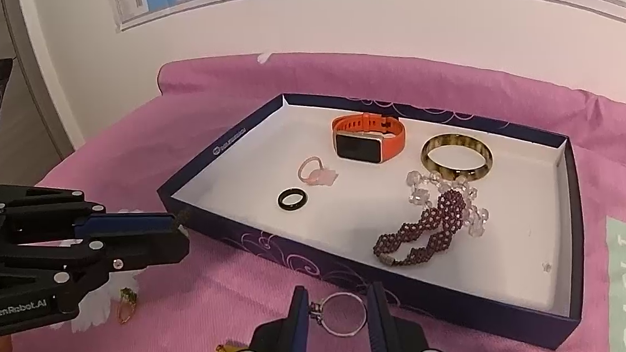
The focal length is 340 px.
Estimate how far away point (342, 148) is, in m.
0.292
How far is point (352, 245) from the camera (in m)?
0.223
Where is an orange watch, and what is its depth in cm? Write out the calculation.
Location: (362, 137)
Endpoints: (332, 131), (404, 143)
Apparent span = √((404 − 332)² + (143 − 131)²) = 73 px
Physical span ≈ 6.4 cm
Depth = focal length × physical span / apparent span = 340 × 6.4 / 73 = 29.8 cm
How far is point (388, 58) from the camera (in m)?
0.377
